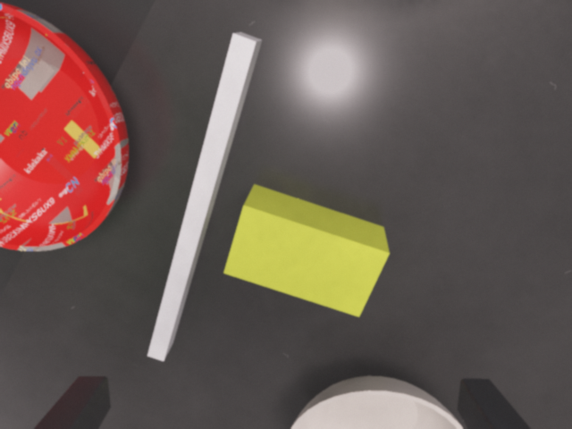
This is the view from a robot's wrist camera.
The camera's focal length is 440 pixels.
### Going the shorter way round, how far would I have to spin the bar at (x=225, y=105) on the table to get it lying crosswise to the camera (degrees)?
71°

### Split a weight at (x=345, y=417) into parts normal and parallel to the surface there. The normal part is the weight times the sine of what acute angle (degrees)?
90°

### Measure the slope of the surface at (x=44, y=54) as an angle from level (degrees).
28°

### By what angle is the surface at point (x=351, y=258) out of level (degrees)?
0°

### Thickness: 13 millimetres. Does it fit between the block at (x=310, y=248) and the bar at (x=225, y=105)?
yes

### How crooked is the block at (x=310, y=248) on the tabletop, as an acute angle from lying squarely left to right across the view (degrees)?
17°

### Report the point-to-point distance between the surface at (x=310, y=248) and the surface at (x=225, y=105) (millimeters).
82 millimetres

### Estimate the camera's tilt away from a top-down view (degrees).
25°

